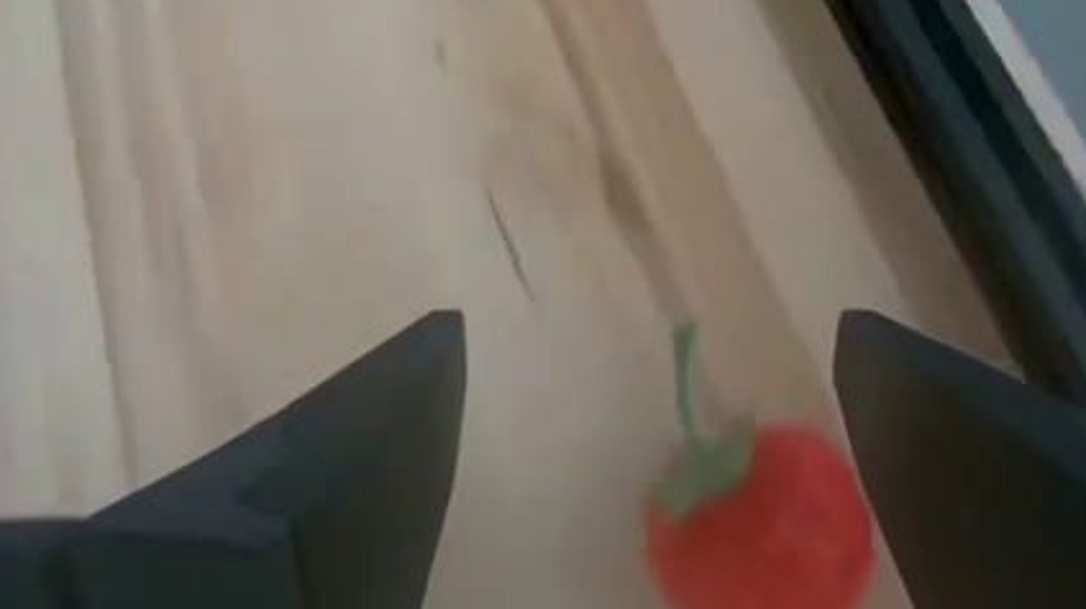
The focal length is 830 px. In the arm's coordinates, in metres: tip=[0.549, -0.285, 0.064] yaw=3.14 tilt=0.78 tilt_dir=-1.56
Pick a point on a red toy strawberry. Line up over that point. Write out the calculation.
Red toy strawberry: at (764, 528)
Spot straight below the gripper: (640, 414)
Error right in the picture ≈ 0.018 m
Error up in the picture ≈ -0.023 m
Picture right, in the arm's axes = (cos(yaw), sin(yaw)) = (cos(3.14), sin(3.14)) = (-1.000, 0.002)
Picture up, in the arm's axes = (-sin(yaw), cos(yaw)) = (-0.002, -1.000)
Move = error right × picture right + error up × picture up = 0.018 × (-1.000, 0.002) + (-0.023) × (-0.002, -1.000) = (-0.018, 0.023) m
New position = tip + move = (0.549, -0.285) + (-0.018, 0.023) = (0.531, -0.262) m
Length of the move = √((-0.018)² + 0.023²) = 0.029 m
Lined up to begin with (within 0.02 m)? 0.029 ≥ 0.02, so no
